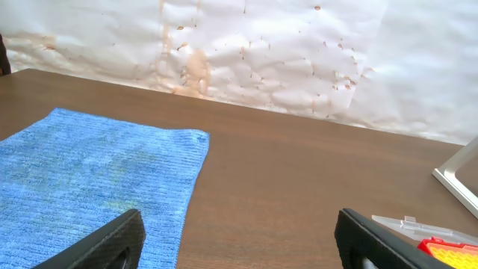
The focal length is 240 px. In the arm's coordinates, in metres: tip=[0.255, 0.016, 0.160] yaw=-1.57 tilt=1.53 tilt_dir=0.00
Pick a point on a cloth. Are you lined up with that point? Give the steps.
Cloth: at (90, 167)
Going straight down, the gripper lands: below the image
Error right in the image ≈ -0.194 m
Error up in the image ≈ 0.199 m
Image right, in the arm's axes = (cos(yaw), sin(yaw)) = (cos(-1.57), sin(-1.57)) = (0.001, -1.000)
Image up, in the arm's axes = (-sin(yaw), cos(yaw)) = (1.000, 0.001)
Move = error right × image right + error up × image up = -0.194 × (0.001, -1.000) + 0.199 × (1.000, 0.001) = (0.199, 0.194) m
Goal = tip + move = (0.255, 0.016) + (0.199, 0.194) = (0.454, 0.210) m
Distance to move = √(0.199² + 0.194²) = 0.278 m
Lined up (within 0.02 m)? 0.278 ≥ 0.02, so no
